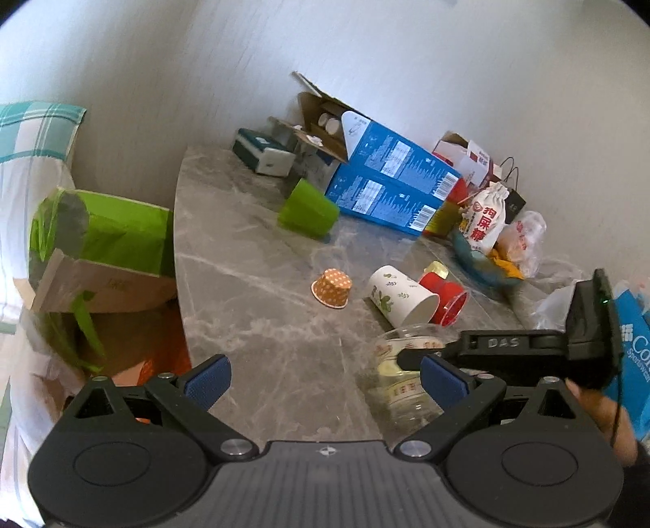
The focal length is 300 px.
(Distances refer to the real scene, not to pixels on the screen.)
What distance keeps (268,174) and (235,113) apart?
7.74 inches

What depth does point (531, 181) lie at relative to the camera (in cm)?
95.4

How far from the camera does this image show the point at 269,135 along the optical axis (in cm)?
69.2

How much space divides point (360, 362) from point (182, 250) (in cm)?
23.7

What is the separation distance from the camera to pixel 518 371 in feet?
0.589

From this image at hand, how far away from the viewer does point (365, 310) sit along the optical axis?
39.3 cm

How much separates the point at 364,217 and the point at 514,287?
1.486 feet

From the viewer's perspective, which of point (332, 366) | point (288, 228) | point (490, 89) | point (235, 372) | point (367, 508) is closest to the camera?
point (367, 508)

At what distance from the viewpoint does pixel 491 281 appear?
0.684 metres

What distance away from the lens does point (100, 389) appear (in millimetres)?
73

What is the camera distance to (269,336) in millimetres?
285

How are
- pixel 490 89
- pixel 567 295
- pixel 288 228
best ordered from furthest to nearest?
pixel 490 89 > pixel 567 295 > pixel 288 228

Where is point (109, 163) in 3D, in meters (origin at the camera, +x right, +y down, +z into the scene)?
(-0.524, -0.303, 0.554)

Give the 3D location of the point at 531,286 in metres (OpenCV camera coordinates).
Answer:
(0.555, -0.004, 0.681)

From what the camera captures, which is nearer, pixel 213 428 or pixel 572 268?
pixel 213 428

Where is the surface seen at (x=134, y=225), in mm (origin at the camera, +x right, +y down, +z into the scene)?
(-269, -89, 361)

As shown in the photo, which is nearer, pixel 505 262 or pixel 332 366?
pixel 332 366

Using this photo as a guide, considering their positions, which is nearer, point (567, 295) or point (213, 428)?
point (213, 428)

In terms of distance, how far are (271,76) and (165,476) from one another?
2.532 feet

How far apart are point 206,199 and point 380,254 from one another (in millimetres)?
321

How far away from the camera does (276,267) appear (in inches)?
14.92

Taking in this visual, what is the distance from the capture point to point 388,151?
55.1 centimetres

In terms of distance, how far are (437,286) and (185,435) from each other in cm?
41.3
